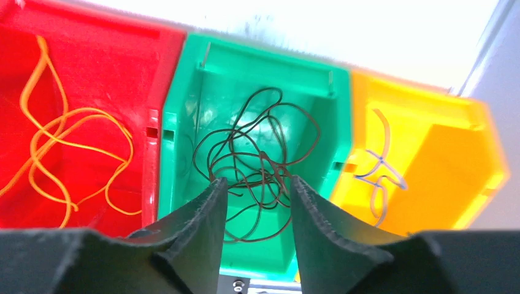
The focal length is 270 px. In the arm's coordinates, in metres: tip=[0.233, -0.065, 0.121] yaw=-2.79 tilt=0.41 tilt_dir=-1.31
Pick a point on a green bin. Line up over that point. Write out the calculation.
Green bin: at (226, 68)
Where the gripper would land: (254, 119)
Gap right in the image ≈ -0.020 m
Gap up in the image ≈ 0.051 m
Image right, in the arm's axes = (cos(yaw), sin(yaw)) = (cos(-2.79), sin(-2.79)) = (-0.939, -0.344)
Image up, in the arm's axes = (-sin(yaw), cos(yaw)) = (0.344, -0.939)
Move = gap right * image right + gap up * image up = -0.020 * (-0.939, -0.344) + 0.051 * (0.344, -0.939) = (0.036, -0.041) m
New position = tip + move = (0.233, -0.065) + (0.036, -0.041) = (0.269, -0.106) m
Length of the move = sqrt(0.036^2 + (-0.041)^2) = 0.055 m
Already lined up (within 0.02 m)? 0.055 >= 0.02, so no
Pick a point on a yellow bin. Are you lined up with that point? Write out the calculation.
Yellow bin: at (443, 171)
Where the gripper would land: (254, 119)
Gap right in the image ≈ 0.165 m
Gap up in the image ≈ -0.039 m
Image right, in the arm's axes = (cos(yaw), sin(yaw)) = (cos(-2.79), sin(-2.79)) = (-0.939, -0.344)
Image up, in the arm's axes = (-sin(yaw), cos(yaw)) = (0.344, -0.939)
Move = gap right * image right + gap up * image up = 0.165 * (-0.939, -0.344) + (-0.039) * (0.344, -0.939) = (-0.168, -0.020) m
New position = tip + move = (0.233, -0.065) + (-0.168, -0.020) = (0.065, -0.085) m
Length of the move = sqrt((-0.168)^2 + (-0.020)^2) = 0.169 m
Lined up (within 0.02 m)? 0.169 >= 0.02, so no
